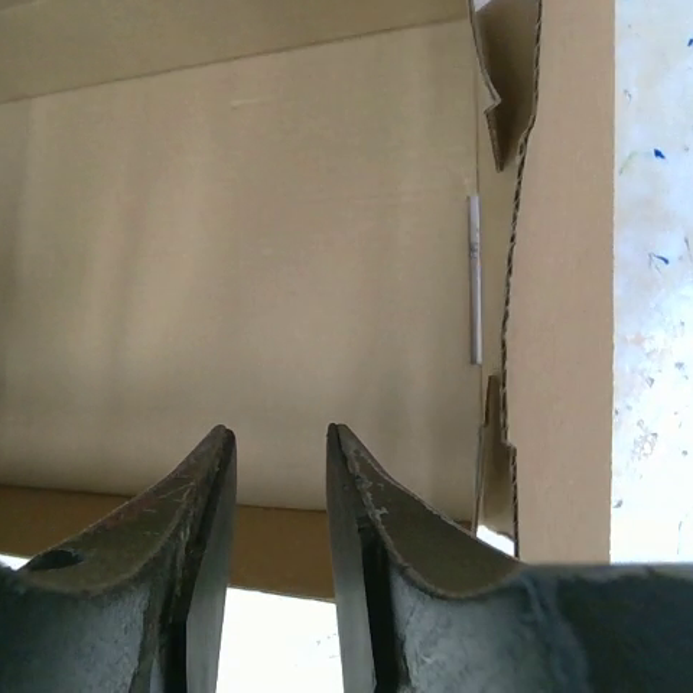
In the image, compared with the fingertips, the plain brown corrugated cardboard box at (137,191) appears higher.
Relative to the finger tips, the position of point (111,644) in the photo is lower.
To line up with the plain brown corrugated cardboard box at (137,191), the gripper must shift left.
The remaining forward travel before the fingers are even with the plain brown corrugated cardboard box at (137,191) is 5 inches.
